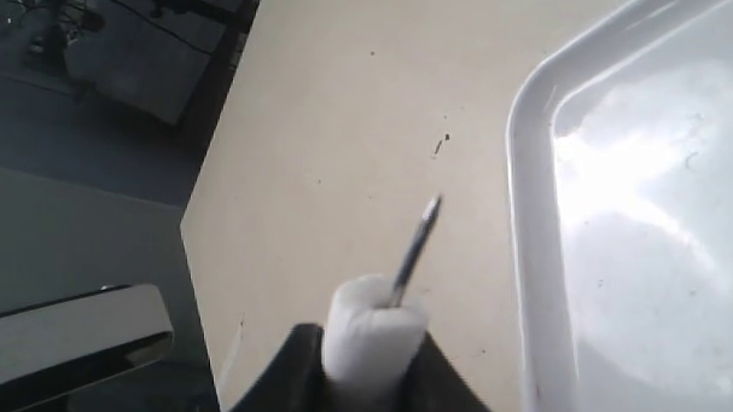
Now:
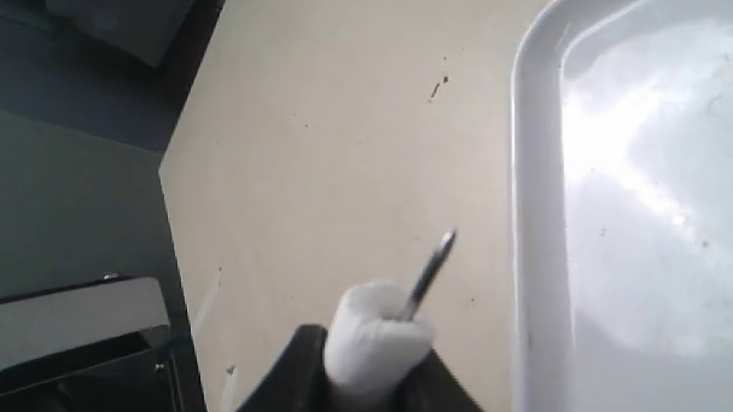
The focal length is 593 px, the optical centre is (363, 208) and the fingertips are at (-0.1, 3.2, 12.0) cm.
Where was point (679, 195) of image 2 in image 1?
[666, 246]
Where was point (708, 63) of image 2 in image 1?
[684, 121]
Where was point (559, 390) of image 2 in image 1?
out of view
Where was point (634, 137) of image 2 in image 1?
[622, 190]
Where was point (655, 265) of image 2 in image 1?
[649, 313]
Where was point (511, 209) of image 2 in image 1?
[513, 263]
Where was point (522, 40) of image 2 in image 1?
[514, 101]
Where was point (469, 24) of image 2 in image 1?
[465, 85]
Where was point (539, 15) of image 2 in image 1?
[528, 77]
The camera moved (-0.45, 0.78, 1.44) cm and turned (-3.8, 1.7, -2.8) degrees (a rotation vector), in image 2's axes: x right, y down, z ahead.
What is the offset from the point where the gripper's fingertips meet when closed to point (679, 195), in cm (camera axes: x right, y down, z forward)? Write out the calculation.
Match in image 1: (666, 246)
Lens distortion: small
Without the rotation = (666, 246) rotated by (3.8, -1.7, 2.8) degrees = (642, 220)
Disparity in x = 642 - 679 = -37 px
Pixels from centre = 642 - 363 = 279 px
Depth = (focal length * move right - pixels from centre * move ahead) / disparity = (593 * (-0.45) - 279 * 1.44) / (-37) = (-266.85 - 401.76) / (-37) = -668.61 / (-37) = 18.1 cm
Right of the camera = (x - centre x) * depth / focal length = (679 - 363) * 18.1 / 593 = 9.6 cm
Down from the camera = (y - centre y) * depth / focal length = (195 - 208) * 18.1 / 593 = -0.4 cm
From the fingertips = (right, down, depth) - fingertips = (9.6, -0.4, 18.1) - (-0.1, 3.2, 12.0) = (9.7, -3.6, 6.1) cm
Between the fingers? no
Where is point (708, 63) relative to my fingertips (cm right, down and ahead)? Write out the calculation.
Match in image 1: (684, 121)
Lens distortion: small
Without the rotation = (684, 121) rotated by (3.8, -1.7, 2.8) degrees = (670, 97)
Disparity in x = 670 - 708 = -38 px
Pixels from centre = 670 - 363 = 307 px
Depth = (focal length * move right - pixels from centre * move ahead) / disparity = (593 * (-0.45) - 307 * 1.44) / (-38) = (-266.85 - 442.08) / (-38) = -708.93 / (-38) = 18.7 cm
Right of the camera ≈ 10.7 cm
Down from the camera ≈ -4.5 cm
From the fingertips = (right, down, depth) - fingertips = (10.7, -4.5, 18.7) - (-0.1, 3.2, 12.0) = (10.8, -7.7, 6.7) cm
Between the fingers? no
